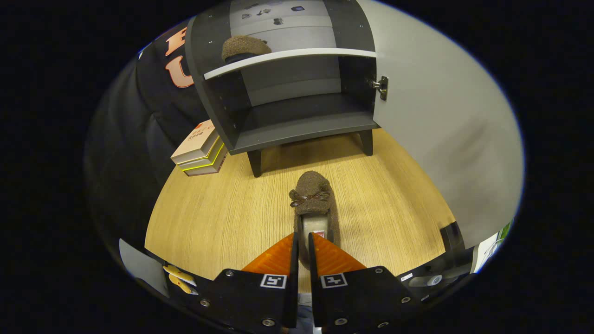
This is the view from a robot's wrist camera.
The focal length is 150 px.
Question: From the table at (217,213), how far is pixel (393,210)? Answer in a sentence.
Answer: The segment joining the table at (217,213) and pixel (393,210) has a length of 41.9 centimetres.

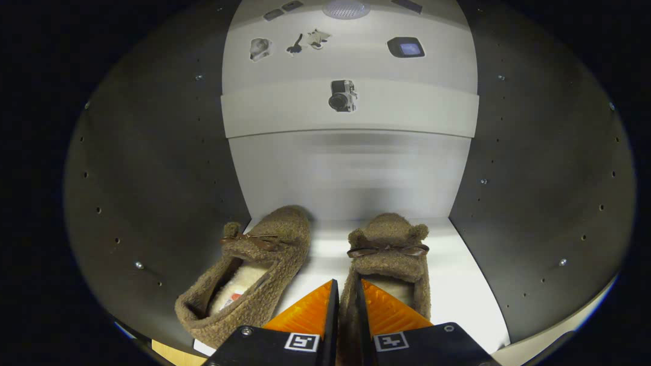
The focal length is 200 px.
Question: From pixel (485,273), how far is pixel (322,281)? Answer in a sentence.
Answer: The segment joining pixel (485,273) and pixel (322,281) has a length of 21.7 centimetres.

